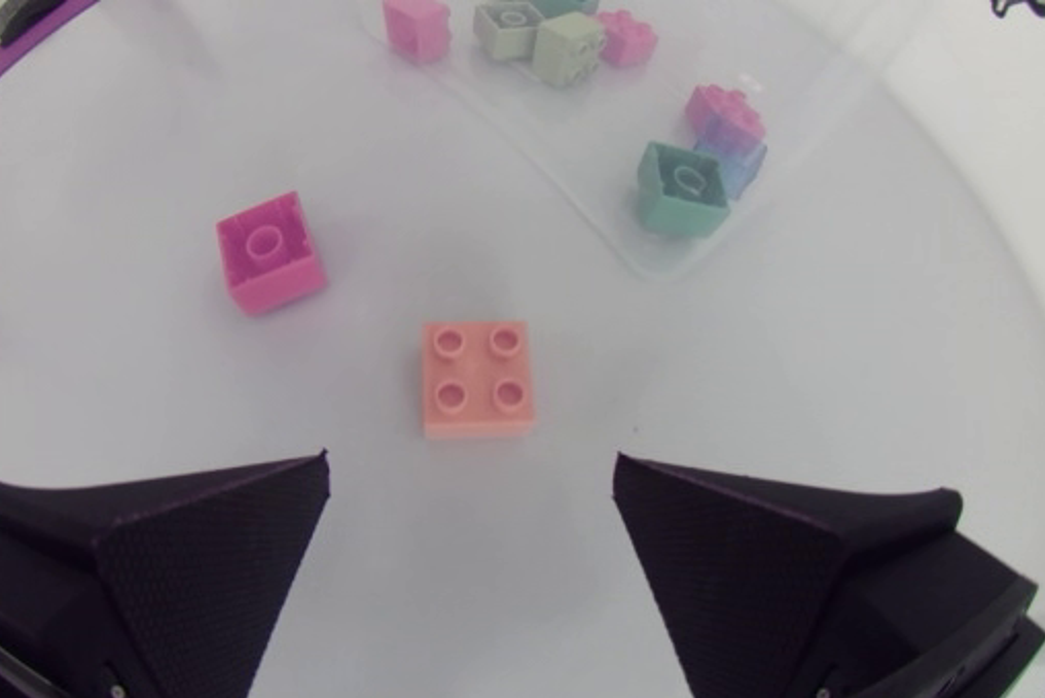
The pink brick located at (272, 254) — depth? No need to be exact. Don't use digits.
Answer: six inches
0.61 inches wide hole, the orange brick located at (478, 375) pass or not
Answer: no
